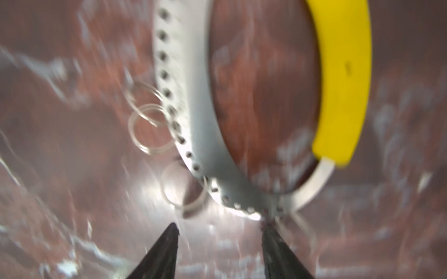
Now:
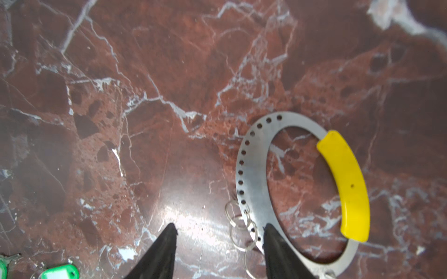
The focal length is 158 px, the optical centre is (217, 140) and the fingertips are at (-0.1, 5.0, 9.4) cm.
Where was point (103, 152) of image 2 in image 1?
out of view
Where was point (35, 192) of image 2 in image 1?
out of view
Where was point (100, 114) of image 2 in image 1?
out of view
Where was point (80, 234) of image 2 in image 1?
[10, 259]
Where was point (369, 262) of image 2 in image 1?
[354, 212]
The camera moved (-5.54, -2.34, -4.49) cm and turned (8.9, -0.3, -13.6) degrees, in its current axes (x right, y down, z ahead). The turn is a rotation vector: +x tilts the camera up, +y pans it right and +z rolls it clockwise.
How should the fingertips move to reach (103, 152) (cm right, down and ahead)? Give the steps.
Same point in image 1: out of view, so can't triangulate
Estimated depth ≈ 15.9 cm
Right of the camera = (x - centre x) · depth / focal length = (103 - 217) · 15.9 / 158 = -11.5 cm
Down from the camera = (y - centre y) · depth / focal length = (152 - 140) · 15.9 / 158 = 1.2 cm
Offset = (right, down, depth) - fingertips = (-11.5, 1.2, 15.9) - (-0.1, 5.0, 9.4) = (-11.4, -3.8, 6.5) cm
Between the fingers? no
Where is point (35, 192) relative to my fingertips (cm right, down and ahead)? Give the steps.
Same point in image 1: out of view, so can't triangulate
Estimated depth ≈ 18.0 cm
Right of the camera ≈ -20.9 cm
Down from the camera ≈ 5.6 cm
Offset = (right, down, depth) - fingertips = (-20.9, 5.6, 18.0) - (-0.1, 5.0, 9.4) = (-20.8, 0.6, 8.6) cm
Between the fingers? no
